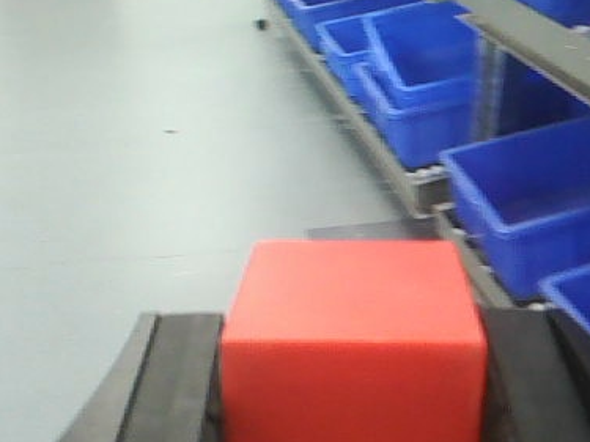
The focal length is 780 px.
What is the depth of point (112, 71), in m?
3.26
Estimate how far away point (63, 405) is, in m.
1.56
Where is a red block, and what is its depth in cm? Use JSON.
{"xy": [356, 351], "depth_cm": 10.1}
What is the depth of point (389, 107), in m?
1.95
